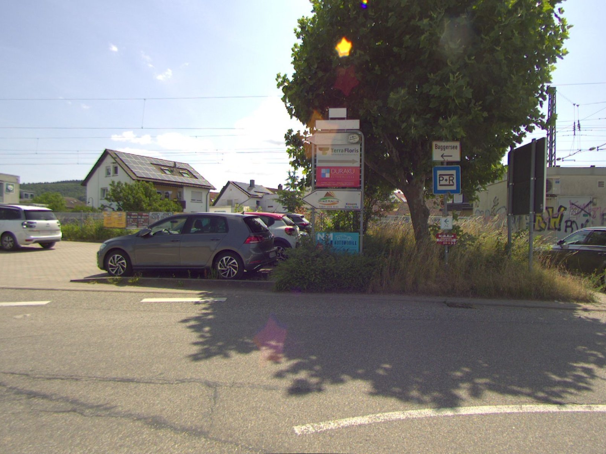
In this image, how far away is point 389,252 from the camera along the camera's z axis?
30.6ft

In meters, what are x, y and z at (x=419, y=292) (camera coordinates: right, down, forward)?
(2.32, 1.26, 7.37)

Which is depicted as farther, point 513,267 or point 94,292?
point 513,267

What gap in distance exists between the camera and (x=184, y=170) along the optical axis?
5495 cm

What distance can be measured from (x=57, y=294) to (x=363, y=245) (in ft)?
21.6

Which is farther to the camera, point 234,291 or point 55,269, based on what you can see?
point 55,269

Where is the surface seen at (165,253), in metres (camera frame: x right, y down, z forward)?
(-2.98, 0.56, 8.14)

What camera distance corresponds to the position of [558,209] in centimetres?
1402

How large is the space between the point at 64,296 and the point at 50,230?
9.99m

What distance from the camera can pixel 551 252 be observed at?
7.40 metres

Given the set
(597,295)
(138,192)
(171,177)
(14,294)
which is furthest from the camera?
(171,177)

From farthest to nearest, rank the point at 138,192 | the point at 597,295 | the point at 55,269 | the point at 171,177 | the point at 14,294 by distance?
the point at 171,177, the point at 138,192, the point at 55,269, the point at 597,295, the point at 14,294

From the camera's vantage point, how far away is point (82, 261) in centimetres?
1121

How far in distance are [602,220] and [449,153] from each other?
9853mm

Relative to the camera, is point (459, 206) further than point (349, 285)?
Yes

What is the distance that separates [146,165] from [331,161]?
152ft

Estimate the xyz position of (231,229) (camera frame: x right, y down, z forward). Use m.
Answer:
(-1.54, 0.05, 8.02)

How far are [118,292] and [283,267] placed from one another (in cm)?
316

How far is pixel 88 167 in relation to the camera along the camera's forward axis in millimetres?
50341

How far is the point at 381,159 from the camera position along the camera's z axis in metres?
11.3

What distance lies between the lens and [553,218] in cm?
1398

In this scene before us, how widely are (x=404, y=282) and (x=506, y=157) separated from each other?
4.18 m

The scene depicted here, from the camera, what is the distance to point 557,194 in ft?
45.9
